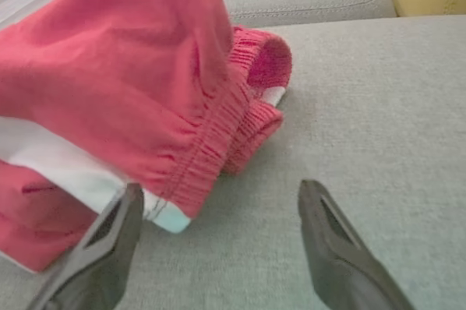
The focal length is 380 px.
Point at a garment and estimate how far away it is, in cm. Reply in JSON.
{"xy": [105, 61], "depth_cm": 13.8}
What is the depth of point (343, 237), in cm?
8.8
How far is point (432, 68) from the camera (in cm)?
26.1
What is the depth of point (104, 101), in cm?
13.9
